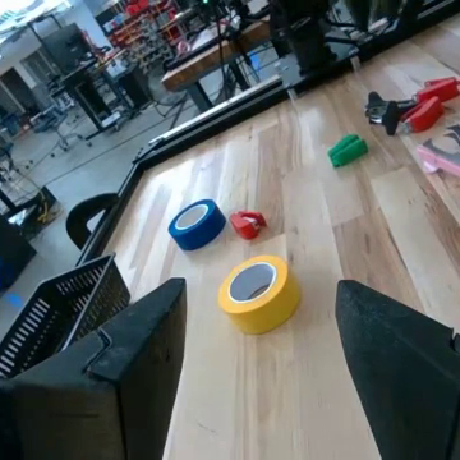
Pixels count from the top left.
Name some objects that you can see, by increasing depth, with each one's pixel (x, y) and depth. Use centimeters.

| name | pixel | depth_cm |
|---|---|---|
| yellow tape roll | [261, 294] | 31.6 |
| red plastic clip | [423, 116] | 40.1 |
| red black spring clamp | [419, 113] | 40.4 |
| red plastic clip | [247, 224] | 41.0 |
| green plastic clip | [352, 147] | 43.0 |
| blue tape roll | [201, 221] | 44.7 |
| black monitor | [68, 46] | 452.3 |

